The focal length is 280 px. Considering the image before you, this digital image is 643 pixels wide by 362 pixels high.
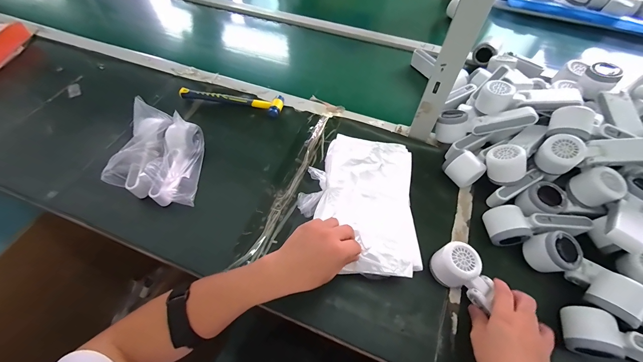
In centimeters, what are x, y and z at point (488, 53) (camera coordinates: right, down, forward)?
(41.9, -31.9, 69.4)

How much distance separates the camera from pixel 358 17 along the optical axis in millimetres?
1402

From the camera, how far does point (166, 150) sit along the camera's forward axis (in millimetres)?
519

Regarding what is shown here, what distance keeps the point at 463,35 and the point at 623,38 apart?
866mm

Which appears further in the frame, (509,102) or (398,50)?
(398,50)

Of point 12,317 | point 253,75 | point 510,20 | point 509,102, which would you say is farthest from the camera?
point 253,75

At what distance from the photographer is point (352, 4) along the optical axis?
1.364 metres

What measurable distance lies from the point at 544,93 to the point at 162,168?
2.386 feet

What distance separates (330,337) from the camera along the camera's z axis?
414 millimetres

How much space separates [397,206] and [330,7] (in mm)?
1304

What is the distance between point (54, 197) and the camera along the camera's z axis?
0.563 m

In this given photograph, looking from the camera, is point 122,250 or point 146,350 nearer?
point 146,350

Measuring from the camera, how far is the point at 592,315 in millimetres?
372

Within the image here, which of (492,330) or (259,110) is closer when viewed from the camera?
(492,330)

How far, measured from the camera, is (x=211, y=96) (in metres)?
0.648

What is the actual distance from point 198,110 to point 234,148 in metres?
0.126

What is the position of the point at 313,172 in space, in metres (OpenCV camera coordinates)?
(-0.013, -0.015, 0.476)

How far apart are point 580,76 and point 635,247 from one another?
1.163ft

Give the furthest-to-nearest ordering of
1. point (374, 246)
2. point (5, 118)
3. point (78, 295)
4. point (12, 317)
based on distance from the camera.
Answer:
point (78, 295) → point (12, 317) → point (5, 118) → point (374, 246)

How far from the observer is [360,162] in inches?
19.37

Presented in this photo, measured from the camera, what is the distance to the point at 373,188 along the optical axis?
468 millimetres

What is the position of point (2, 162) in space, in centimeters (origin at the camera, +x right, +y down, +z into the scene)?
(-70.1, -4.1, 61.0)
